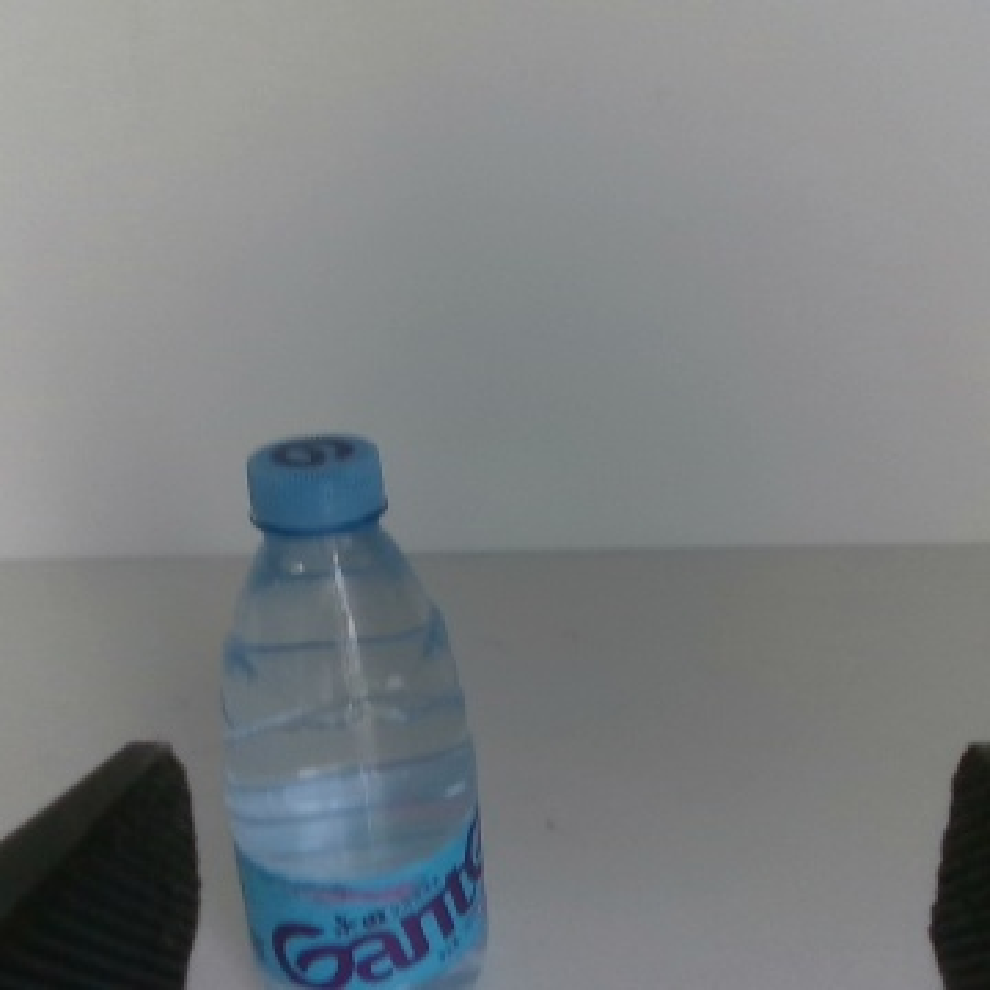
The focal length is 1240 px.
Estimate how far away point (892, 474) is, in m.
0.607
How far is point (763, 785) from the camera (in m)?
0.439
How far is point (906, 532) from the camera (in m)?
0.619
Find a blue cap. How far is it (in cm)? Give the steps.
Position in the image: (317, 477)
Opposite edges: (248, 485), (383, 485)
Apparent size = 383 - 248 = 135 px
Actual size: about 3.3 cm
Depth = focal length * actual size / apparent size = 1240 * 3.3 / 135 = 30.3 cm
